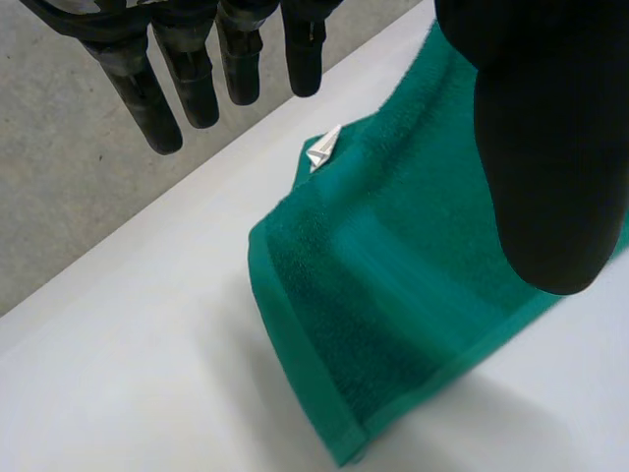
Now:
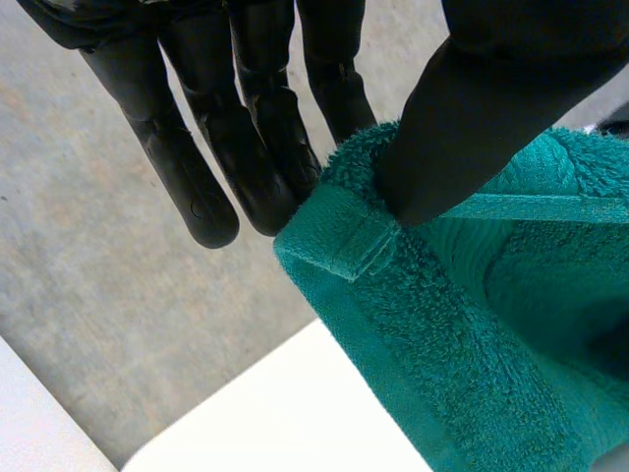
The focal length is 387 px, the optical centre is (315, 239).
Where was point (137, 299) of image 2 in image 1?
out of view
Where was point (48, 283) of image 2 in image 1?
out of view
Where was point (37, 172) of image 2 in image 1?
out of view
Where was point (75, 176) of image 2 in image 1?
out of view
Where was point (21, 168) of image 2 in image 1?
out of view
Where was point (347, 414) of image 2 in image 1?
[207, 249]
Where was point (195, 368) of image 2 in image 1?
[27, 243]
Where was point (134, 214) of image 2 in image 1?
out of view
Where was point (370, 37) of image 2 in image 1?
out of view
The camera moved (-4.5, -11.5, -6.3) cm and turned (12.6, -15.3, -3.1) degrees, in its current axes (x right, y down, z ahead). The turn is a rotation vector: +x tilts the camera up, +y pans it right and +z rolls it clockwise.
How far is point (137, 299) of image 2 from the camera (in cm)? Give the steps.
In image 1: out of view, so can't triangulate
Estimated depth ~ 66.9 cm
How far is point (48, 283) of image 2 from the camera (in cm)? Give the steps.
In image 1: out of view, so can't triangulate
Estimated depth ~ 62.6 cm
